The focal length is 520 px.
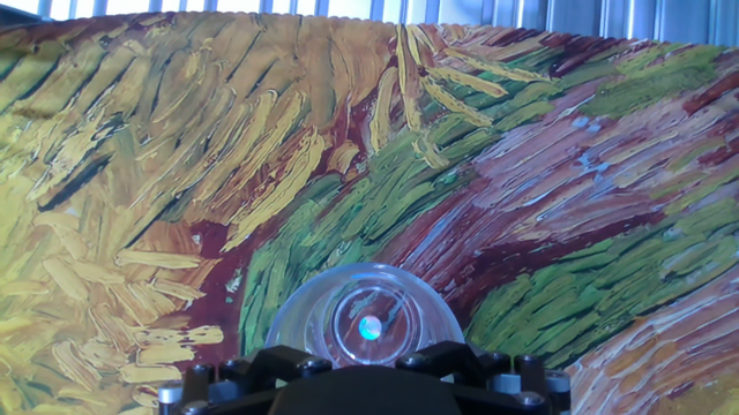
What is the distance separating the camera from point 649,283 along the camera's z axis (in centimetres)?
36.0

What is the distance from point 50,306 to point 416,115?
282mm

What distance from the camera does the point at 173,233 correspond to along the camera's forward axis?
35.9 cm

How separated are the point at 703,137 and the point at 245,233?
12.84 inches

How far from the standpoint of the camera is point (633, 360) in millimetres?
356

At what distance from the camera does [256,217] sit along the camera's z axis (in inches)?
14.19

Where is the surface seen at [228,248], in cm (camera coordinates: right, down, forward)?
(-9.9, 3.0, 35.9)

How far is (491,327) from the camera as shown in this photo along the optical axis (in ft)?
1.169

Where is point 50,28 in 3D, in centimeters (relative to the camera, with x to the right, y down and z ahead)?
(-22.1, -12.1, 35.9)

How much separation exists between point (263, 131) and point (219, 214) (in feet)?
0.213

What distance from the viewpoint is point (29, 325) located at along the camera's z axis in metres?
0.355

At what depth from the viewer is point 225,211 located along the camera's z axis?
0.360 m

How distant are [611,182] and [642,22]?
121mm

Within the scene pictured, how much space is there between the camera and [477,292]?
0.358 m

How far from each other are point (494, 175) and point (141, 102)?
0.252 m

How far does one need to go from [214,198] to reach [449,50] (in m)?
0.195

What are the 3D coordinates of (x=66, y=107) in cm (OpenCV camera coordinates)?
(-21.3, -6.7, 36.5)

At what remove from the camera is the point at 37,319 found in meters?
0.355
